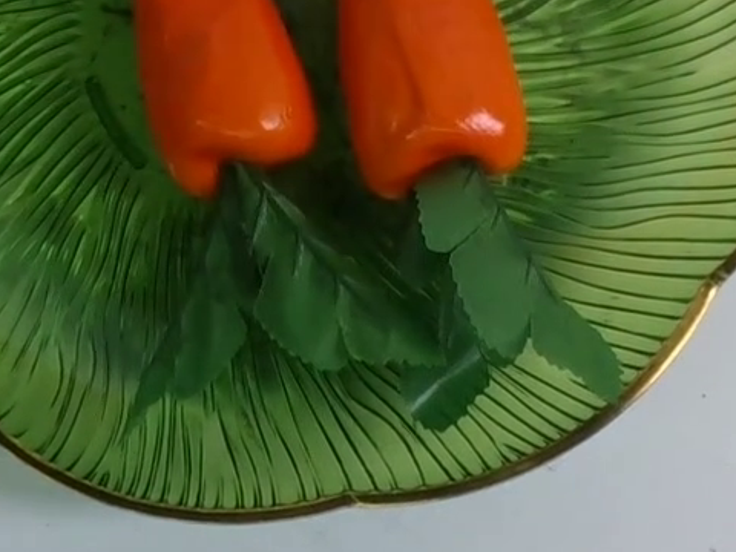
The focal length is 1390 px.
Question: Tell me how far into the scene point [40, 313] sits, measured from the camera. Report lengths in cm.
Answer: From the lens, point [40, 313] is about 33.9 centimetres away.

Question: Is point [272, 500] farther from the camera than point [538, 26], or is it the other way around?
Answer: Comparing how far point [272, 500] and point [538, 26] are from the camera, the farther is point [538, 26].

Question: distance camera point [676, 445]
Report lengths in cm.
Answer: Looking through the camera, point [676, 445] is about 35.1 centimetres away.

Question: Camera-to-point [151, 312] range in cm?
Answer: The z-distance from the camera to point [151, 312] is 34.5 centimetres.

